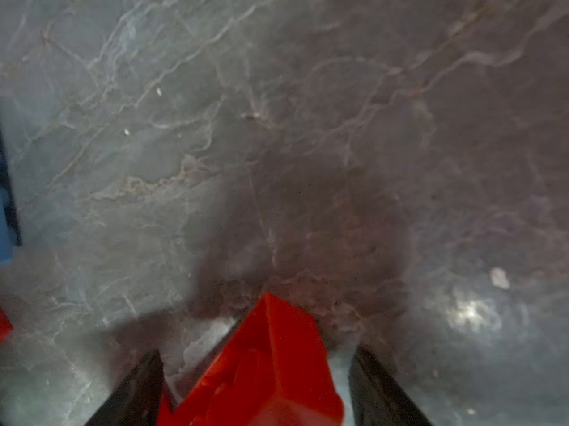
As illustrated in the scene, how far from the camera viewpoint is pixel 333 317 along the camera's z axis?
0.10 meters

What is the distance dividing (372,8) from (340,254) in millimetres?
65

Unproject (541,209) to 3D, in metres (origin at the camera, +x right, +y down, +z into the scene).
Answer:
(0.065, -0.001, 0.085)

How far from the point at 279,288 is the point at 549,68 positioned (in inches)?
3.51

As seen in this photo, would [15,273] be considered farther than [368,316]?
Yes

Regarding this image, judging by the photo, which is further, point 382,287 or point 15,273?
point 15,273

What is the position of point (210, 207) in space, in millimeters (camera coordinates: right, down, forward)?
(-25, -2, 100)

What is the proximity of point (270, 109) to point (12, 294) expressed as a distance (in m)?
0.14

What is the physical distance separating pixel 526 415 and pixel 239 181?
0.10m

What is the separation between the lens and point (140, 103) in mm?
96

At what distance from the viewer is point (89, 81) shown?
97mm

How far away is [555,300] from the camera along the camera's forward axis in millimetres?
89

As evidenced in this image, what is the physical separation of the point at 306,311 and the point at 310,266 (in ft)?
0.05

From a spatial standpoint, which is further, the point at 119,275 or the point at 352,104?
the point at 119,275

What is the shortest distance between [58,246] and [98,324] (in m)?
0.03

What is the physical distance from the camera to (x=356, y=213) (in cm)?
9.3

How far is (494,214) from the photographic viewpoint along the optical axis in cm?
8.7

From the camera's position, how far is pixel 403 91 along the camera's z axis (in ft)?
0.27

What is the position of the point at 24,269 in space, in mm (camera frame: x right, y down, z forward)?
(-112, 23, 120)

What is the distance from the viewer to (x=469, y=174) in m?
0.09

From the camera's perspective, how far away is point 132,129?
0.10 m
